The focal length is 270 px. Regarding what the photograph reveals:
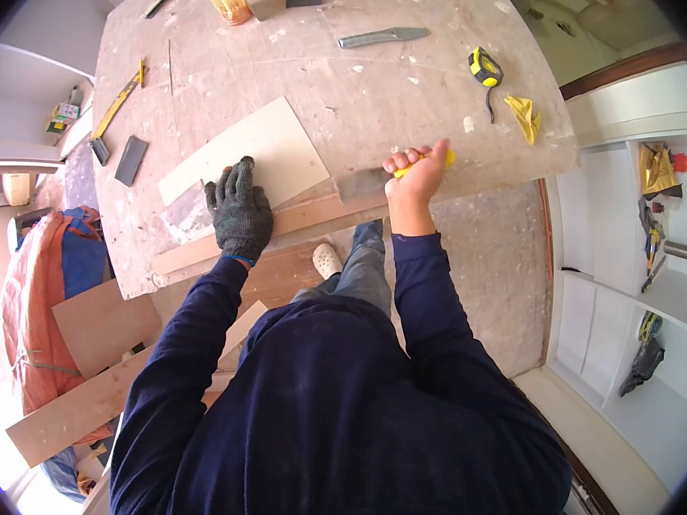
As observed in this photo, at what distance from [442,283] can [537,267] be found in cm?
140.1

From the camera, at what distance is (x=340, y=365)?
10.69 inches

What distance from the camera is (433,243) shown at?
0.356m

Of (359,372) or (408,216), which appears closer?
(359,372)

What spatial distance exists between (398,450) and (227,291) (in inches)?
11.56

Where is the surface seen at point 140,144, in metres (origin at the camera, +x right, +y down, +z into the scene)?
(-0.453, -0.254, 0.426)

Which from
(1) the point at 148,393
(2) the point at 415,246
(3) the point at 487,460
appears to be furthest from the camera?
(2) the point at 415,246

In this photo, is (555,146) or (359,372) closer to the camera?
(359,372)

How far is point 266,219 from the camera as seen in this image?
0.413 metres

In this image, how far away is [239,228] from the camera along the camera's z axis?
1.290 feet

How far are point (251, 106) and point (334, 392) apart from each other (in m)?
0.488

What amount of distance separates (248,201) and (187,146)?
216 mm

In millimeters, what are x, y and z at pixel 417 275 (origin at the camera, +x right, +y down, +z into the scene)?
(103, 26, 362)

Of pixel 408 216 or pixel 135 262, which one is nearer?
pixel 408 216

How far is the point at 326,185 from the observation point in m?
0.454

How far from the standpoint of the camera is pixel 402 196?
367 mm

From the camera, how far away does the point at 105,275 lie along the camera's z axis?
1050 millimetres

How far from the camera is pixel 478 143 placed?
0.441 meters

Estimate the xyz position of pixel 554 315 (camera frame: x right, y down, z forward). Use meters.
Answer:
(1.336, 0.362, 1.261)

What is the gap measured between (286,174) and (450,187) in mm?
300

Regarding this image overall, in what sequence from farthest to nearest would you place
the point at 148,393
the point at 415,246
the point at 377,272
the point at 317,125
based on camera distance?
the point at 377,272, the point at 317,125, the point at 415,246, the point at 148,393

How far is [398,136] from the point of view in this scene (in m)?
0.441

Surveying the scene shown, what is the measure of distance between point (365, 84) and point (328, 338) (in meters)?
0.441
